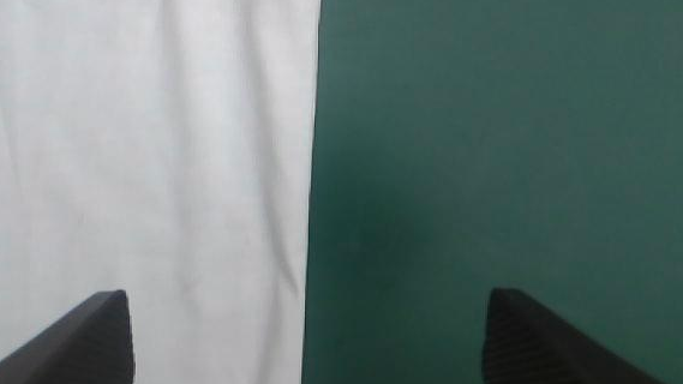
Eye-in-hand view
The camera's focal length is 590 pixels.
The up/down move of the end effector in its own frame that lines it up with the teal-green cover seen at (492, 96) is 17 mm up.
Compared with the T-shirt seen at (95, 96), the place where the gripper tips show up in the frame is lower.
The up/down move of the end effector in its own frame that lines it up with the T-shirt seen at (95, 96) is 15 mm up.
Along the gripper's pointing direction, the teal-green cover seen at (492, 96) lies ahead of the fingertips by 141 mm.
